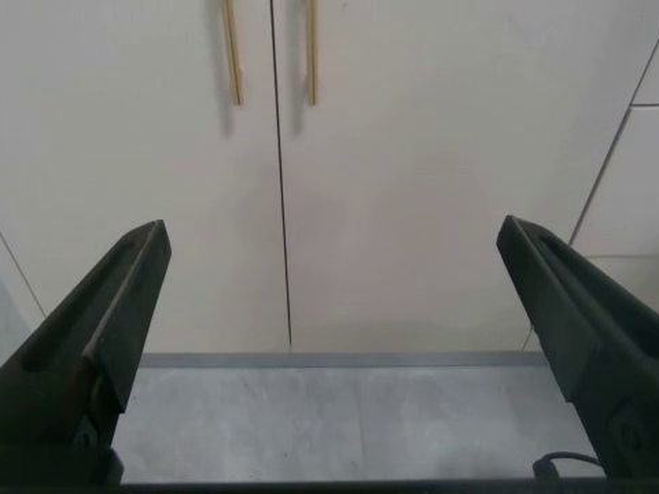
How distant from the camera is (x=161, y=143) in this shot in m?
0.52

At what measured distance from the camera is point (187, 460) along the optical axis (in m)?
0.72

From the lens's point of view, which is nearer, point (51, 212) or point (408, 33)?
point (408, 33)

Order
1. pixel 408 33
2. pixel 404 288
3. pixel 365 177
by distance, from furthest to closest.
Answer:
1. pixel 404 288
2. pixel 365 177
3. pixel 408 33

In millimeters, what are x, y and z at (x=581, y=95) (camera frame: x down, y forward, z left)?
(-168, 513, -278)

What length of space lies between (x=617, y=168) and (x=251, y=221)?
46.3 cm

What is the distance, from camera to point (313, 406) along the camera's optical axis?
804 mm

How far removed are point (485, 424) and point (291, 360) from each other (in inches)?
14.22

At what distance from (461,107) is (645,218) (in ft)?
1.05

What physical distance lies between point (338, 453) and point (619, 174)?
57.8 cm

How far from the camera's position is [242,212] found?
22.97 inches

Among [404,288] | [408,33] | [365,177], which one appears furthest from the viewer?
[404,288]

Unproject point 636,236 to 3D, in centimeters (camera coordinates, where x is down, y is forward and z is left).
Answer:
(-1.4, 63.9, -42.1)

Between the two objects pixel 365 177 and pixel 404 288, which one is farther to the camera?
pixel 404 288

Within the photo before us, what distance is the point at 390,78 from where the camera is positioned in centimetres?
48.8

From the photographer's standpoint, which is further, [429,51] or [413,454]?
[413,454]

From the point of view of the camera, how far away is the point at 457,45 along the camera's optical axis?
471 millimetres

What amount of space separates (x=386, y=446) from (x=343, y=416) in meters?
0.09

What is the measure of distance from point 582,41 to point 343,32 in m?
0.25

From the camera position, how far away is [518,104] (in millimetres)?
514

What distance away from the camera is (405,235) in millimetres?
619

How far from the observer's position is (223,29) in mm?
447

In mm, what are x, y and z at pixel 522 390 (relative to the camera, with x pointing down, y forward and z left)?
(266, 846, -355)
